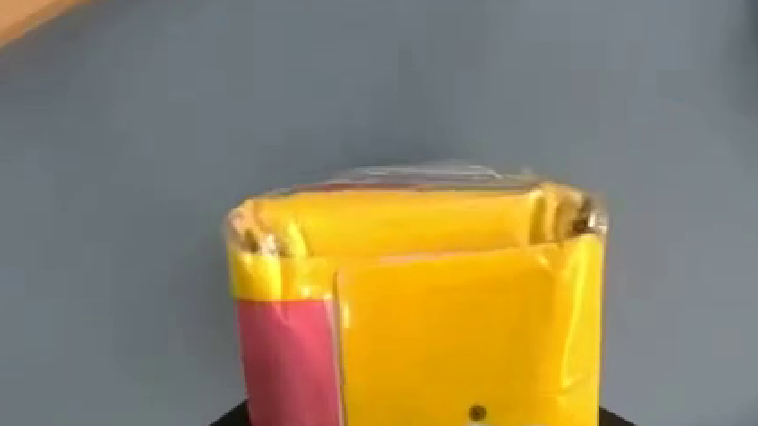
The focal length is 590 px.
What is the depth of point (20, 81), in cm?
17.4
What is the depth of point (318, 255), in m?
0.06
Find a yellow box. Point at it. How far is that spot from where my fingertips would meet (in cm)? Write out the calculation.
Where the fingertips would meet: pixel (421, 401), depth: about 10.9 cm
Yellow box: pixel (422, 414), depth: about 6.4 cm
Ahead = object depth - fingertip depth = 6.4 - 10.9 = -4.5 cm
Right of the fingertips: about -0.4 cm
Down from the fingertips: about -0.6 cm
Distance = sqrt(ahead^2 + right^2 + down^2) = sqrt((-4.5)^2 + (-0.4)^2 + (-0.6)^2) = 4.6 cm
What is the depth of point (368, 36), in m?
0.18
